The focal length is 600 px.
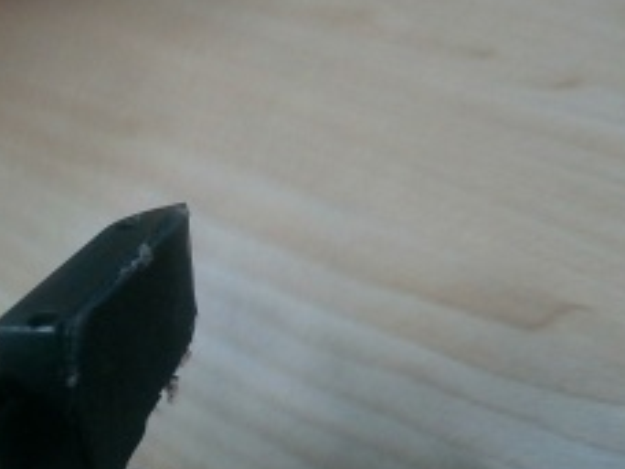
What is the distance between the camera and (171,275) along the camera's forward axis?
0.292ft

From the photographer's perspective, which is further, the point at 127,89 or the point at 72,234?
the point at 127,89

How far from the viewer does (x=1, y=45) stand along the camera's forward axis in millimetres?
204

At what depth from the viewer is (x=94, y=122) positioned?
7.20 inches

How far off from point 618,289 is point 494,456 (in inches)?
2.36

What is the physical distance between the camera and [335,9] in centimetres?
22.7

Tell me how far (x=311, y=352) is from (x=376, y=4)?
15.2cm

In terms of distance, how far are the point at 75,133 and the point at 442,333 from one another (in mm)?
120

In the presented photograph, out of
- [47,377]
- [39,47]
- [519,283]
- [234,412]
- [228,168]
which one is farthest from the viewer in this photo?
[39,47]

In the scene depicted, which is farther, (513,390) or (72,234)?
(72,234)

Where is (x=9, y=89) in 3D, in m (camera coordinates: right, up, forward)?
(-0.092, 0.045, 0.190)

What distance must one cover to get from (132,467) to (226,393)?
23 millimetres

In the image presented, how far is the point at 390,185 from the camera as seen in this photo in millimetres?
172

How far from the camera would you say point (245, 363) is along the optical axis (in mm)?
137

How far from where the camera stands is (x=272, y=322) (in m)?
0.143

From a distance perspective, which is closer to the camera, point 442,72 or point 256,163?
point 256,163

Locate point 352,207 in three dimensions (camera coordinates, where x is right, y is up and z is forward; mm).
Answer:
(11, 8, 166)

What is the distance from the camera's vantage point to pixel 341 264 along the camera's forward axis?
154 mm

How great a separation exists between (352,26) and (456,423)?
0.151 meters

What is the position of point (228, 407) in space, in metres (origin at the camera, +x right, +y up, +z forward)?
(-0.017, -0.037, 0.131)

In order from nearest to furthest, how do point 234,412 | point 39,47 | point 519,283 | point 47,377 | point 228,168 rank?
point 47,377 → point 234,412 → point 519,283 → point 228,168 → point 39,47

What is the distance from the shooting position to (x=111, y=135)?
0.180 meters

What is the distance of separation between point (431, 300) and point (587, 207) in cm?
6.1
